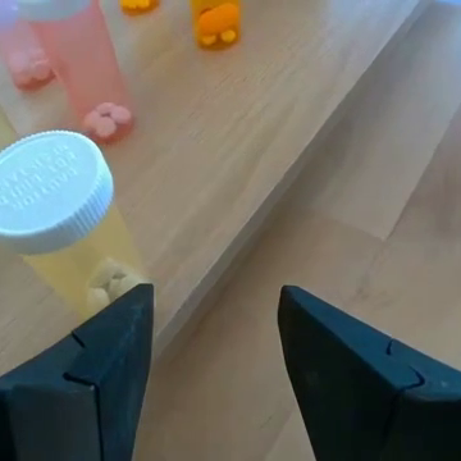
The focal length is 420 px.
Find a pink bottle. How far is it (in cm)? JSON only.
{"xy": [67, 21], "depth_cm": 13.6}
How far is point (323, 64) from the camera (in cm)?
18.7
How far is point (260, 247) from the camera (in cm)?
19.3
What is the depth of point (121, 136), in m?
0.180
